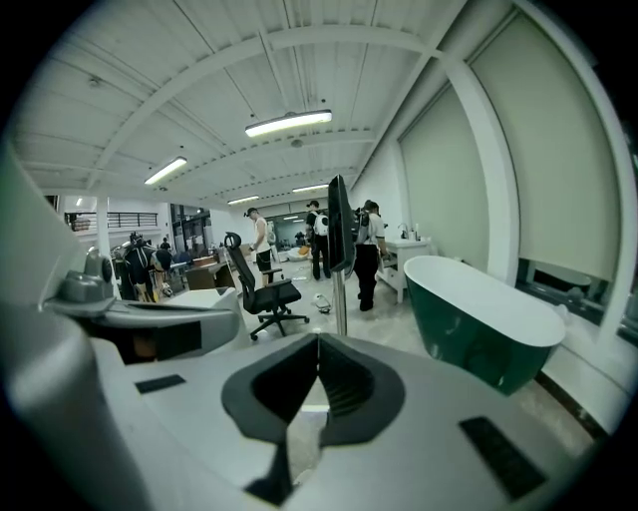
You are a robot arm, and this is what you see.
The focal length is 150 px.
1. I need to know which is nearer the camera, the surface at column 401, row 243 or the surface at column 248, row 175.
The surface at column 401, row 243.
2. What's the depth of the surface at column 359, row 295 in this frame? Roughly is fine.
2.1 m.
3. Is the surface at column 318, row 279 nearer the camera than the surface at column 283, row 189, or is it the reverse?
The surface at column 318, row 279.
